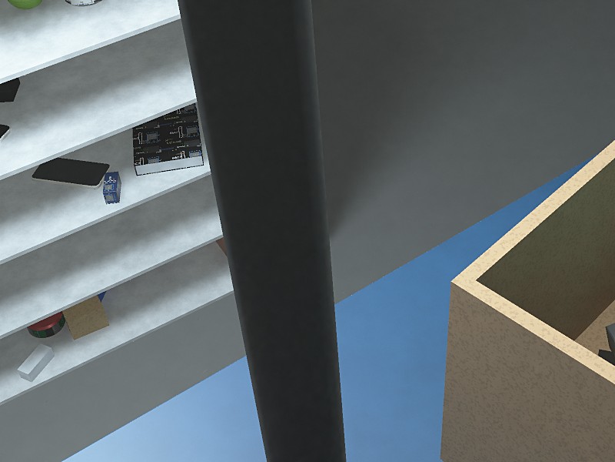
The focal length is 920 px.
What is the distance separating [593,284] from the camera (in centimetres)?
81.1

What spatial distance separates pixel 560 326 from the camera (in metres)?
0.80

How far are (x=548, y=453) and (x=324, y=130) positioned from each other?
6.383 feet

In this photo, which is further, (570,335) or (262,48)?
(570,335)

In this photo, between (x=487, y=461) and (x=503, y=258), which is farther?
(x=487, y=461)

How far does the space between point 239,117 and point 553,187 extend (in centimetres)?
74.9

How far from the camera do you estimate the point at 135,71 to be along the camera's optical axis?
1.82 metres

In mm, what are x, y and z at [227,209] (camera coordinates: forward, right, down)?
(356, -31, -8)

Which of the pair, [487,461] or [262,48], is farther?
[487,461]

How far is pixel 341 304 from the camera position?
2.966ft

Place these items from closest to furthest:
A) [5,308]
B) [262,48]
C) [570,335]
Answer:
[262,48]
[570,335]
[5,308]

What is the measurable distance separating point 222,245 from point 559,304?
148.4cm

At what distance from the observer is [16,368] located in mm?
1999

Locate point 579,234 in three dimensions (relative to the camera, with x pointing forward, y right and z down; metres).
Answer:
(0.723, 0.214, 0.003)

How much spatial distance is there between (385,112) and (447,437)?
190.4 centimetres

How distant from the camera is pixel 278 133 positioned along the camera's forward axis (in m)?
0.32

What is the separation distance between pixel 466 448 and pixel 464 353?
11.3 centimetres

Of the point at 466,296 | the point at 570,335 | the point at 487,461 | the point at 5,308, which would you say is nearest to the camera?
the point at 466,296

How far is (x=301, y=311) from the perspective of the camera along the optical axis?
0.39 m

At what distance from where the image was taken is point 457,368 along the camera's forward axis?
67.5 centimetres

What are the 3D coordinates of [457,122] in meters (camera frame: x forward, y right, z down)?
(2.527, 0.413, -0.299)

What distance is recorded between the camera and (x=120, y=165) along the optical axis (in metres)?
1.90

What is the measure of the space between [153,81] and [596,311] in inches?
45.52
